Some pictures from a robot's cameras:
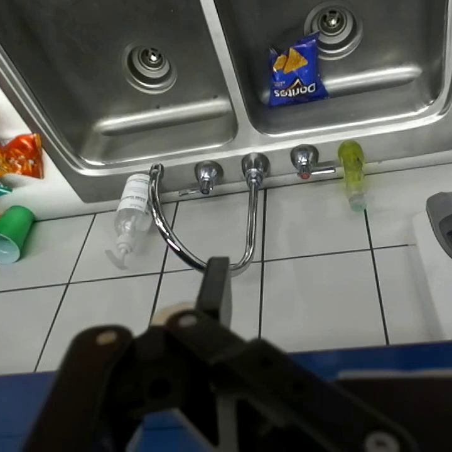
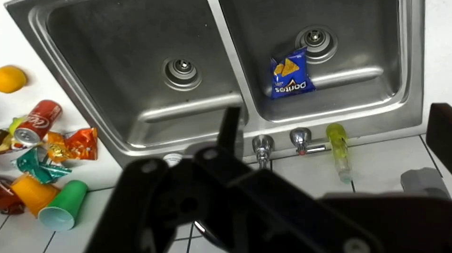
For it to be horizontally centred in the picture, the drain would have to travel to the left.
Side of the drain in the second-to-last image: left.
